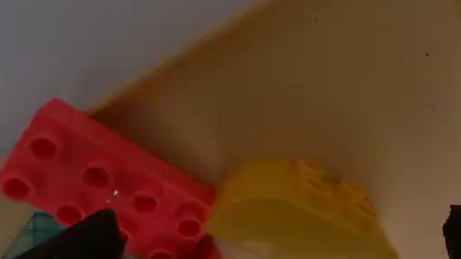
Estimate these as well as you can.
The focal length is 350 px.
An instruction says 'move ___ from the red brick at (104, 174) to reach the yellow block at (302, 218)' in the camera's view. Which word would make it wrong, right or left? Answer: left
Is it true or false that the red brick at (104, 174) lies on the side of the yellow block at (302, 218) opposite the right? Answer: true
